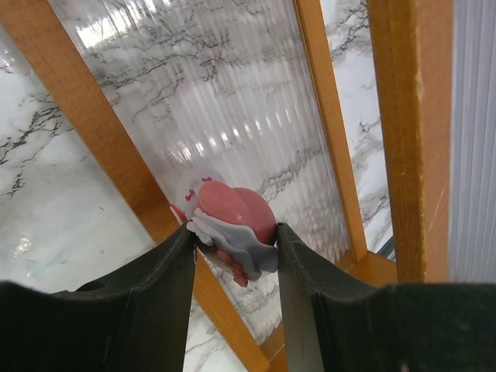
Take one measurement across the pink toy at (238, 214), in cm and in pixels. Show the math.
Actual size ≈ 3.5 cm
Opposite edges: (202, 251), (258, 195)
Apparent size = √((258 - 202)² + (251 - 195)²) = 79 px
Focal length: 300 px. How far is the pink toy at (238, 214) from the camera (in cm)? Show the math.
Distance from the camera = focal length · actual size / apparent size = 300 · 3.5 / 79 = 13.3 cm
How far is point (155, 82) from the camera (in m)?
0.181
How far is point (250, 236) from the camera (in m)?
0.124
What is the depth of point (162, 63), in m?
0.180
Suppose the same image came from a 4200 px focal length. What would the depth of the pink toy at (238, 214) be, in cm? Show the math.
Distance from the camera = focal length · actual size / apparent size = 4200 · 3.5 / 79 = 186.1 cm
